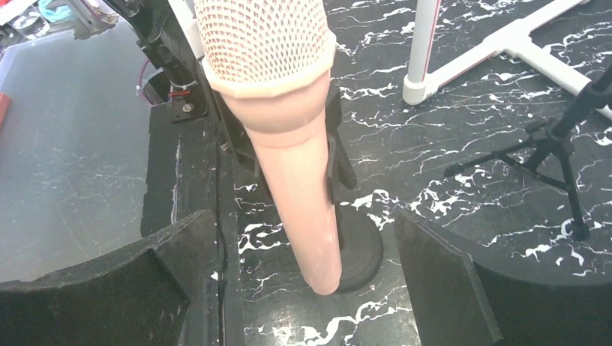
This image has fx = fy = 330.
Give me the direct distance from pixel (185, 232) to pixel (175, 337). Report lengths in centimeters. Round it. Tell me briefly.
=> Close to 3 cm.
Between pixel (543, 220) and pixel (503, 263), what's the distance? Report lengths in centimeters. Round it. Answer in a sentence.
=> I'd say 39 cm.
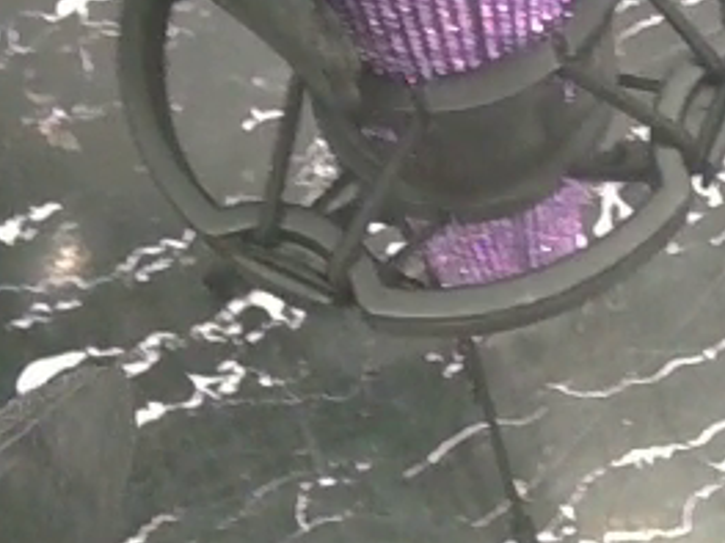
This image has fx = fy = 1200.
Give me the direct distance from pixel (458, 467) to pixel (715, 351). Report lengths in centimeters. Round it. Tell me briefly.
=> Close to 10 cm.
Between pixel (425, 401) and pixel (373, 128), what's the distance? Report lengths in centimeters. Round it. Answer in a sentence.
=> I'd say 27 cm.
